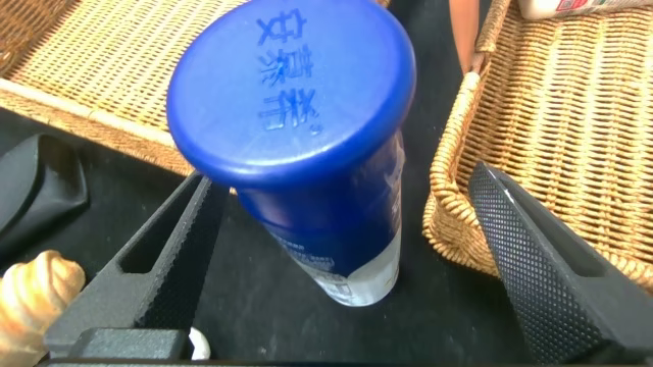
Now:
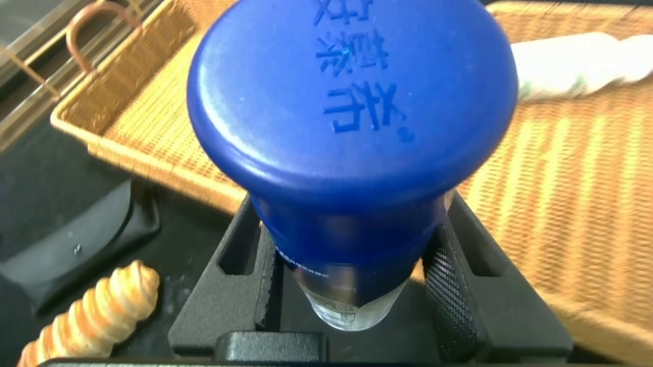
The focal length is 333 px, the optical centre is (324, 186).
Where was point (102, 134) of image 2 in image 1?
[8, 78]
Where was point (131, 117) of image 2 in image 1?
[47, 56]
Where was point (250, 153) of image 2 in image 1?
moved
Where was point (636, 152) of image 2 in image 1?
out of view
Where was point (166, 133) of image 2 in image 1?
[96, 74]
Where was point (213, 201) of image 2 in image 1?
[161, 163]
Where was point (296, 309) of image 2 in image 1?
[285, 311]
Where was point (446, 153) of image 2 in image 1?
moved
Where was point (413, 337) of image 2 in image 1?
[463, 348]
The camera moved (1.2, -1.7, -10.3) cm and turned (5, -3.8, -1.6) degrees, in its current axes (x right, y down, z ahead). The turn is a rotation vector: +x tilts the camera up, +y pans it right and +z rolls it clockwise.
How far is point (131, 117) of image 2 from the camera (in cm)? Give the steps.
Same point in image 1: (47, 56)
Lens distortion: small
Corrected for the turn = (47, 56) rotated by (-5, 3.8, 1.6) degrees = (93, 87)
Parallax in x = 93 - 131 = -38 px
Pixels from centre = 93 - 324 = -231 px
Depth = (focal length · move right - pixels from centre · move ahead) / parallax = (333 · 1.2 - (-231) · (-10.3)) / (-38) = (399.6 - 2379.3) / (-38) = -1979.7 / (-38) = 52.1 cm
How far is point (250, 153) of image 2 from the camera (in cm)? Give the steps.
Same point in image 1: it moved, so can't triangulate
Estimated depth ≈ 5.0 cm
